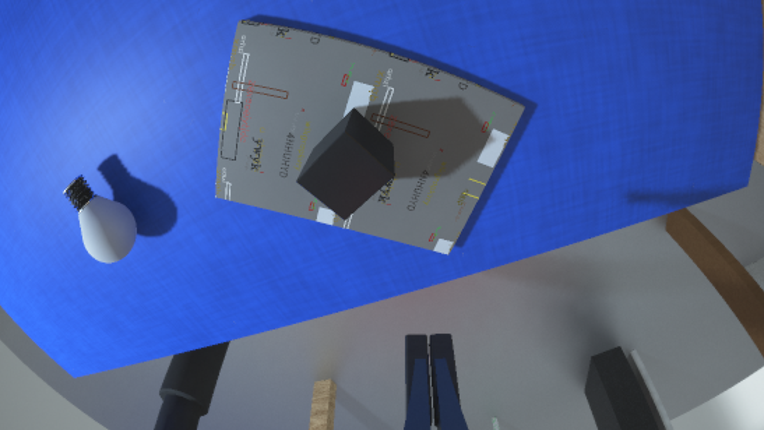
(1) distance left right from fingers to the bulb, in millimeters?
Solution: left 260
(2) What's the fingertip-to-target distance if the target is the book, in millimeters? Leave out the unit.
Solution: 152
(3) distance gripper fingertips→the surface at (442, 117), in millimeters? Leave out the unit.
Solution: 144
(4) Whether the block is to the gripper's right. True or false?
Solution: false
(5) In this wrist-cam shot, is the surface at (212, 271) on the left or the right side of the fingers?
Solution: left
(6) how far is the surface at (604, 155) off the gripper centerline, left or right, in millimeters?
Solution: right 154
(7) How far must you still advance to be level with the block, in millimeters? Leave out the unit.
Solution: 71
